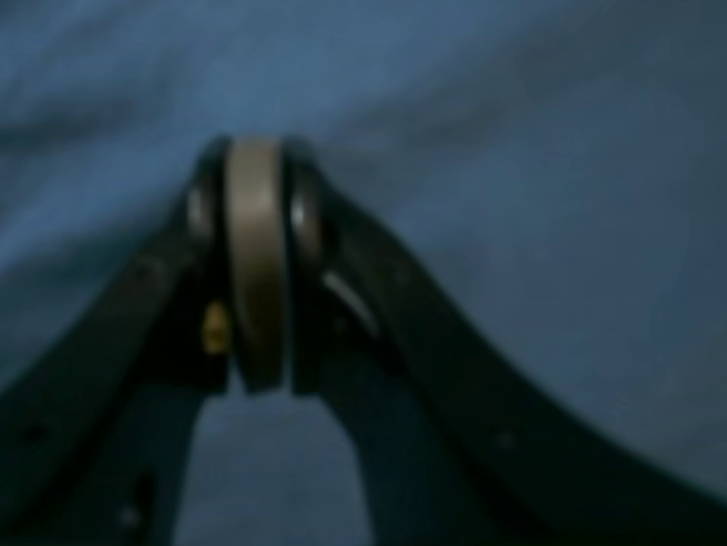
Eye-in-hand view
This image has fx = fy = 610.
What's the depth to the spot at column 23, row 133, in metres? about 0.160m
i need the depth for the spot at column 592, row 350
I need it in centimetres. about 15.7cm
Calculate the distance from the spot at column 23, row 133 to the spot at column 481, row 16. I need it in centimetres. about 12.7cm
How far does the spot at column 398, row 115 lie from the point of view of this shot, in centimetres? about 15.1cm
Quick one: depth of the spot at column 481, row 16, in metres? about 0.144m
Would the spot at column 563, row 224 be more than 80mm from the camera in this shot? yes
